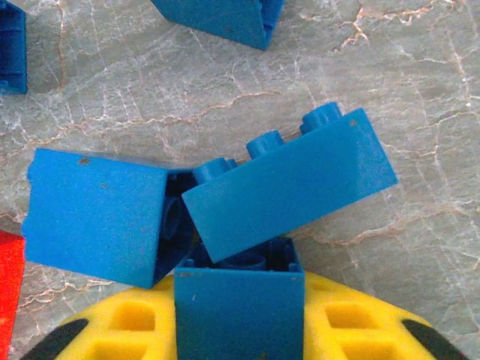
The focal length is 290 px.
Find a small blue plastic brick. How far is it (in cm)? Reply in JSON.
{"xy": [109, 217], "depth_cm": 7.6}
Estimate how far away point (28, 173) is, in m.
0.079
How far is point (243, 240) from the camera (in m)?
0.071
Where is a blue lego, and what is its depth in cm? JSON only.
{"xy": [238, 305], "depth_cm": 6.7}
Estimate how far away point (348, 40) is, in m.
0.095
